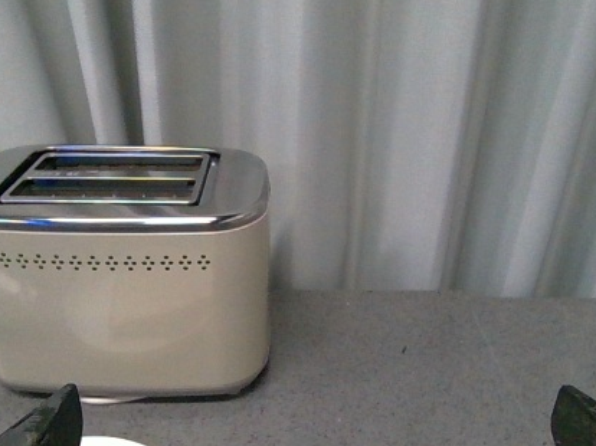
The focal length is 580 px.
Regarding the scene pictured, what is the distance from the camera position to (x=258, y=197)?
1.439 ft

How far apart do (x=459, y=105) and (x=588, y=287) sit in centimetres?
29.1

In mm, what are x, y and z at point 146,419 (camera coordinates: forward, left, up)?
(468, 129, -167)

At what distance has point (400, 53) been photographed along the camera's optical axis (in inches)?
22.89

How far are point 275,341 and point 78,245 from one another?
9.40 inches

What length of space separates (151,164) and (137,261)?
0.122 m

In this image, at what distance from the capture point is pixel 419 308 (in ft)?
2.084

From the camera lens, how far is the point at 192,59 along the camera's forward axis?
0.584m

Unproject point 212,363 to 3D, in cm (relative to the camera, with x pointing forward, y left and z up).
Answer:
(46.3, 7.1, -11.6)

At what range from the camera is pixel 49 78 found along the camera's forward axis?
571mm

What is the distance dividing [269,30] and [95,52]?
167 mm

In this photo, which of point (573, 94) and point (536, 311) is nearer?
point (573, 94)

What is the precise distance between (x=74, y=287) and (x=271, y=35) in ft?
0.997

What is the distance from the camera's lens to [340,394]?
50.4cm

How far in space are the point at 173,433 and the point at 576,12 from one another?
51.2 cm

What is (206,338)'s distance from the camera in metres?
0.449

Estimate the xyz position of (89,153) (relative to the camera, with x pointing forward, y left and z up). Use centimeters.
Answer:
(50.8, 18.6, 6.2)

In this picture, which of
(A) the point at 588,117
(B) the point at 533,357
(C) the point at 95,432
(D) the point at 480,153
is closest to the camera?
(C) the point at 95,432

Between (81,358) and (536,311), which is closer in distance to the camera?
(81,358)

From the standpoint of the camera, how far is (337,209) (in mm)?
657

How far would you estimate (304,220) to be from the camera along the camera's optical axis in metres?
0.635

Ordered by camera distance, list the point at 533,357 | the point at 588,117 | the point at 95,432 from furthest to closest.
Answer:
the point at 588,117 > the point at 533,357 > the point at 95,432

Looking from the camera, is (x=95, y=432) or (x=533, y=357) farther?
(x=533, y=357)
